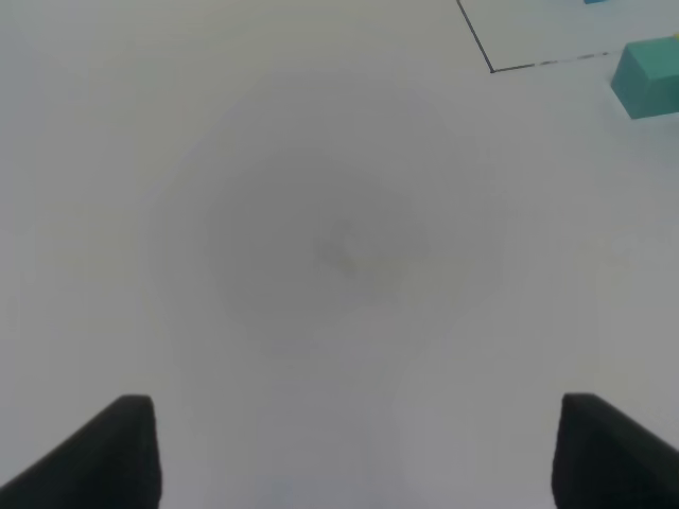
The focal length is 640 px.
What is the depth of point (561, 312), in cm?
39.1
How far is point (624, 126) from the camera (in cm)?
47.6
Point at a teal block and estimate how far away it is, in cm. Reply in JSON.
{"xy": [649, 77], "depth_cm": 46.0}
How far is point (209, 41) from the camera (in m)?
0.56
